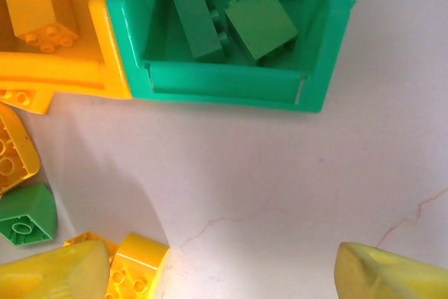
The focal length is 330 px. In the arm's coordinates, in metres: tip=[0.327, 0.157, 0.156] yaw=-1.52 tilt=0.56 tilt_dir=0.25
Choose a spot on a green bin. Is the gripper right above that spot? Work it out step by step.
Green bin: at (228, 87)
Spot straight below the gripper: (246, 202)
Gap right in the image ~ -0.009 m
Gap up in the image ~ 0.073 m
Image right, in the arm's axes = (cos(yaw), sin(yaw)) = (cos(-1.52), sin(-1.52)) = (0.051, -0.999)
Image up, in the arm's axes = (-sin(yaw), cos(yaw)) = (0.999, 0.051)
Move = gap right * image right + gap up * image up = -0.009 * (0.051, -0.999) + 0.073 * (0.999, 0.051) = (0.072, 0.013) m
New position = tip + move = (0.327, 0.157) + (0.072, 0.013) = (0.399, 0.170) m
Distance to move = sqrt(0.072**2 + 0.013**2) = 0.073 m
Lined up (within 0.02 m)? 0.073 >= 0.02, so no
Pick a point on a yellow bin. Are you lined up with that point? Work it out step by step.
Yellow bin: at (43, 79)
Spot straight below the gripper: (246, 202)
Gap right in the image ~ -0.133 m
Gap up in the image ~ 0.082 m
Image right, in the arm's axes = (cos(yaw), sin(yaw)) = (cos(-1.52), sin(-1.52)) = (0.051, -0.999)
Image up, in the arm's axes = (-sin(yaw), cos(yaw)) = (0.999, 0.051)
Move = gap right * image right + gap up * image up = -0.133 * (0.051, -0.999) + 0.082 * (0.999, 0.051) = (0.075, 0.137) m
New position = tip + move = (0.327, 0.157) + (0.075, 0.137) = (0.402, 0.294) m
Distance to move = sqrt(0.075**2 + 0.137**2) = 0.156 m
Lined up (within 0.02 m)? 0.156 >= 0.02, so no
